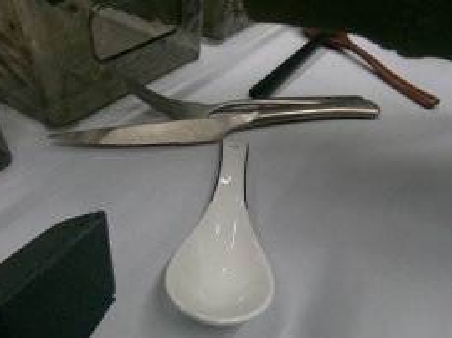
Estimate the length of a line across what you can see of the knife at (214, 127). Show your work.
Real size ≈ 21.7 cm
Edge pixels: (77, 143), (379, 109)
Size in the image = √((379 − 77)² + (143 − 109)²) = 304 px
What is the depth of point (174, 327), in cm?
14.5
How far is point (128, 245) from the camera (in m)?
0.168
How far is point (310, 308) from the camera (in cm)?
16.0
